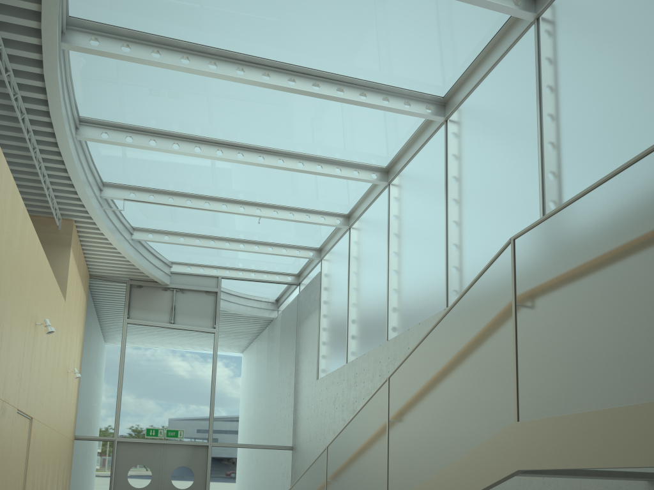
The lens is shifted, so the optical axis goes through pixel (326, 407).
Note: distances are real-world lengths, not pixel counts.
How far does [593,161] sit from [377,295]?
4393mm

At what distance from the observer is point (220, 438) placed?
12293 millimetres

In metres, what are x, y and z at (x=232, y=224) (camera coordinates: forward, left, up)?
(10.43, 1.82, 3.52)

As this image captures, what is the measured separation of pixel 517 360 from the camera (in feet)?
9.26

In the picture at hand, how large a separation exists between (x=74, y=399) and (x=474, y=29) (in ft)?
29.9

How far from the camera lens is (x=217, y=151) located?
794 cm

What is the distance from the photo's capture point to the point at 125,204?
954cm

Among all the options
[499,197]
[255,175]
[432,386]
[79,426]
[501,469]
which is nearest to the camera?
[501,469]

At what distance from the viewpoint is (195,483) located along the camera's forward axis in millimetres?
12036

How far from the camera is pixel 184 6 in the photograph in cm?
536

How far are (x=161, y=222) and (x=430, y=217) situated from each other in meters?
5.56

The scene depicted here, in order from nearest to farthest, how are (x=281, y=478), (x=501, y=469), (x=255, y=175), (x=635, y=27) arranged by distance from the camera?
(x=501, y=469) → (x=635, y=27) → (x=255, y=175) → (x=281, y=478)

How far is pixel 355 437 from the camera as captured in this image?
4.90 metres

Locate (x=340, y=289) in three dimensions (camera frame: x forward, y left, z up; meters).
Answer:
(10.46, -0.25, 2.28)

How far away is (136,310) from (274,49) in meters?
7.35

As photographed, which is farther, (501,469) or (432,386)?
(432,386)

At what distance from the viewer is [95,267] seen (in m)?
11.3

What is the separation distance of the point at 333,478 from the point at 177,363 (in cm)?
781

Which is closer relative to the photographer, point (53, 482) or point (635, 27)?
point (635, 27)

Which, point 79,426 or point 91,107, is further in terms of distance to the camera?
point 79,426

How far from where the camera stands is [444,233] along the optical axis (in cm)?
681

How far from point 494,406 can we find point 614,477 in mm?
842

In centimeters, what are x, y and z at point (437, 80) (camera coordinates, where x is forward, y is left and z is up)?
(655, -134, 395)
